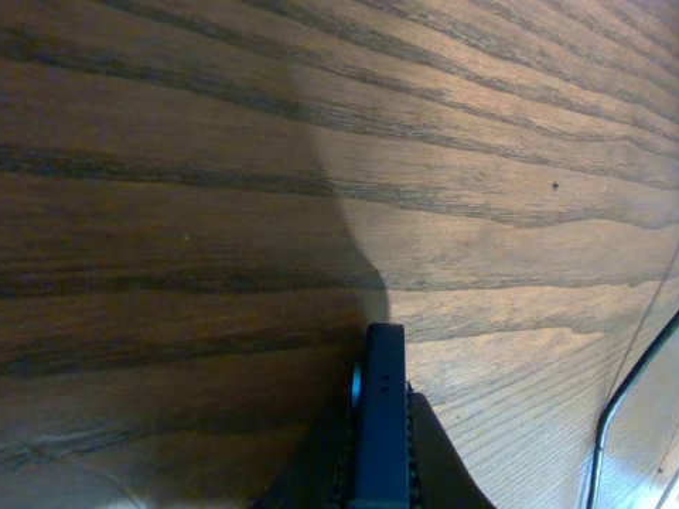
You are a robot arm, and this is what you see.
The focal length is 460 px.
> Is point (375, 31) or point (672, 413) the nearer one?
point (375, 31)
> Please determine whether point (34, 457) is closer to the camera than point (509, 168). (Y/N)
Y
> Camera-to-point (239, 194) range? A rough figure will do.
0.07 meters
